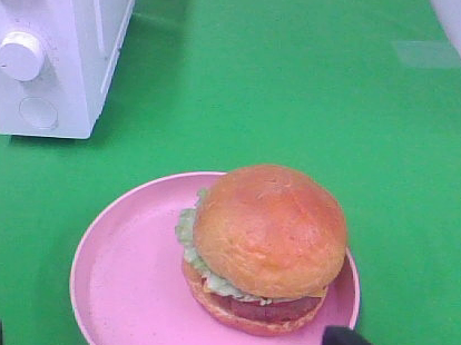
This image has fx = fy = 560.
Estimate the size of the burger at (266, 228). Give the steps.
Actual size ~ 11.9 cm
Edge pixels: (218, 321), (298, 170)
Size in pixels = sqrt((298 - 218)**2 + (321 - 170)**2) = 171 px
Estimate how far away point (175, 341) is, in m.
0.40
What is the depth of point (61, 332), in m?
0.41
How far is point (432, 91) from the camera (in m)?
0.60
